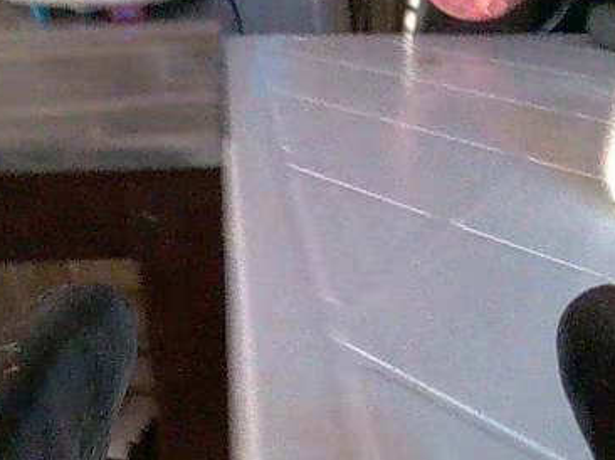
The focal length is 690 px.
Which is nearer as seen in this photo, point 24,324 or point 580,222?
point 24,324

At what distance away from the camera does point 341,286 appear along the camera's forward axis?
0.252 m

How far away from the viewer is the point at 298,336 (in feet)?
0.732

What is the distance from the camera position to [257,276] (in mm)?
257

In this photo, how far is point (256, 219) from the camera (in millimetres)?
299

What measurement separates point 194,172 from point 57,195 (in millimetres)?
84

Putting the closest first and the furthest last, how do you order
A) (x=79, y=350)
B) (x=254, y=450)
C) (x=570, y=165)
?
1. (x=79, y=350)
2. (x=254, y=450)
3. (x=570, y=165)

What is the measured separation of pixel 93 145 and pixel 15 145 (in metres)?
0.042

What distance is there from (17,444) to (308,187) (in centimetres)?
27.0

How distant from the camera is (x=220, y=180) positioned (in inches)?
16.15

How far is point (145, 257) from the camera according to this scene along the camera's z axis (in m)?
0.439

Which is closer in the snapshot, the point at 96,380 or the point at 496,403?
the point at 96,380

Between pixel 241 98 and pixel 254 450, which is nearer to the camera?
pixel 254 450

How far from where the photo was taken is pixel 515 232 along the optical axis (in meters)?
0.294

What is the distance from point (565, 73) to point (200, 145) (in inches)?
11.71

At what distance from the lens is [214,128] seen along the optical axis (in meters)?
0.411

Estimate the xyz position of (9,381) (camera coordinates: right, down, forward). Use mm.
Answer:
(-30, 16, 69)

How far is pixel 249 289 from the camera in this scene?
248 mm

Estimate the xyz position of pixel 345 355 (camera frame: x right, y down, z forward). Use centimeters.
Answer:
(1.2, 4.0, 21.5)

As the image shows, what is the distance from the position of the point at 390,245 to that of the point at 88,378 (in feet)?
0.677

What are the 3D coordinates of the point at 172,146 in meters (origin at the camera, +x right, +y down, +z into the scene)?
(-0.078, -0.047, 0.404)

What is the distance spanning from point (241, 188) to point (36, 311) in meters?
0.243

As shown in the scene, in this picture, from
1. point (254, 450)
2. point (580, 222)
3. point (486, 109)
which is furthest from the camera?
point (486, 109)
